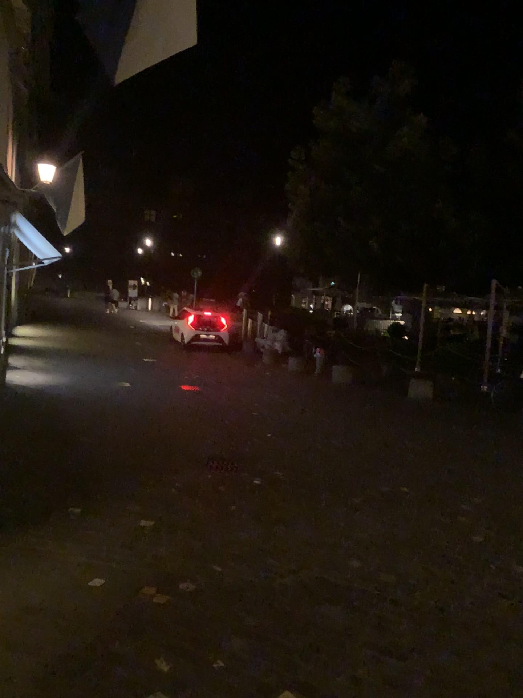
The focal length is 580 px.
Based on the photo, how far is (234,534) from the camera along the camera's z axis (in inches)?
165

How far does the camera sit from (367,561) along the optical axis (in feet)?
12.7

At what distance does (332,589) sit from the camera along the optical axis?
3.43 metres

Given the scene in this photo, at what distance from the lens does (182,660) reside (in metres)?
2.62

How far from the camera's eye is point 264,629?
293 centimetres

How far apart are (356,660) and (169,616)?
0.96 m

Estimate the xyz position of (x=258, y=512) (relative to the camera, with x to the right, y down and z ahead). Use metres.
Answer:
(-0.01, 1.38, 4.68)

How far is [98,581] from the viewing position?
332 cm

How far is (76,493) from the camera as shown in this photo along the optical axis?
473 cm

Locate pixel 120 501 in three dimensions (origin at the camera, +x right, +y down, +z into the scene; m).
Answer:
(-1.13, 1.29, 4.66)

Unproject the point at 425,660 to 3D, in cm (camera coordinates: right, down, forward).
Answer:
(79, 153, 279)

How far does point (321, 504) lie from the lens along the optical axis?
496 centimetres

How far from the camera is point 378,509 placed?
489 cm

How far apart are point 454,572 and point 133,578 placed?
205 cm
